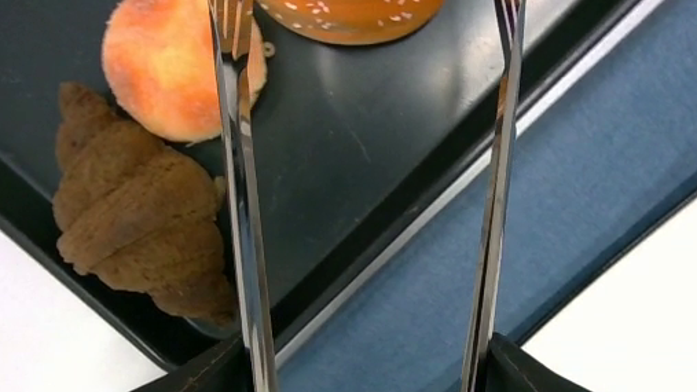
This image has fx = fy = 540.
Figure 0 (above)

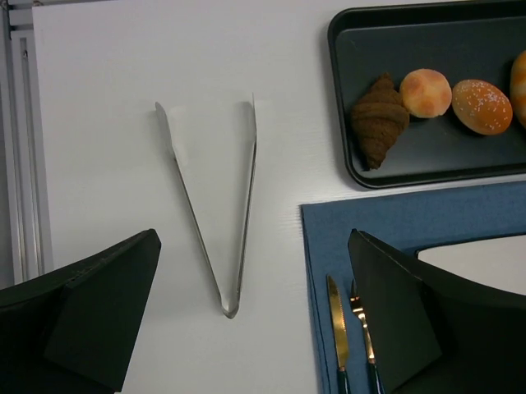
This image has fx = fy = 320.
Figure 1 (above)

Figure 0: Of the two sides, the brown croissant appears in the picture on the left.
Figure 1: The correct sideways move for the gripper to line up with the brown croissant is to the right.
